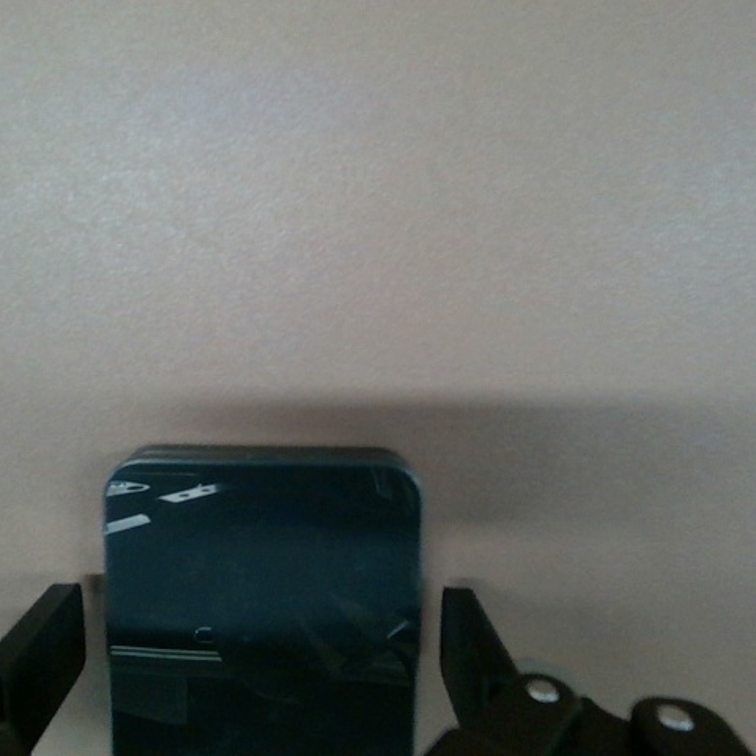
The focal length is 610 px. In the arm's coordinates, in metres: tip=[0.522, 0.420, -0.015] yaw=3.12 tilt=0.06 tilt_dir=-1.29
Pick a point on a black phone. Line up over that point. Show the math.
Black phone: at (262, 608)
Spot straight below the gripper: (267, 602)
Offset right in the image: about 0.001 m
Offset up in the image: about 0.008 m
Image right, in the arm's axes = (cos(yaw), sin(yaw)) = (cos(3.12), sin(3.12)) = (-1.000, 0.022)
Image up, in the arm's axes = (-sin(yaw), cos(yaw)) = (-0.022, -1.000)
Move = offset right * image right + offset up * image up = 0.001 * (-1.000, 0.022) + 0.008 * (-0.022, -1.000) = (-0.001, -0.008) m
New position = tip + move = (0.522, 0.420) + (-0.001, -0.008) = (0.521, 0.412) m
Distance to move = sqrt((-0.001)^2 + (-0.008)^2) = 0.008 m
Lined up before moving (within 0.02 m)? 0.008 < 0.02, so yes
